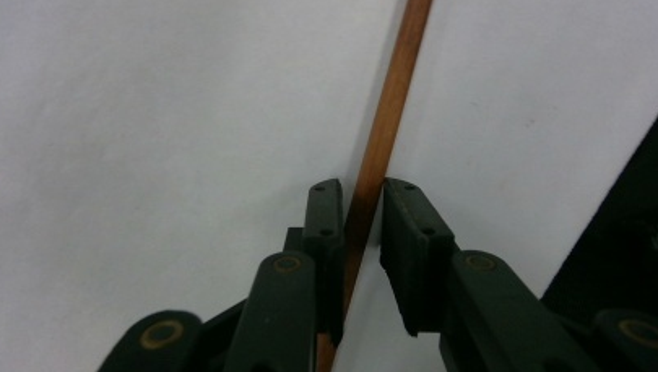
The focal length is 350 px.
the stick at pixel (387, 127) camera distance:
10.4 centimeters
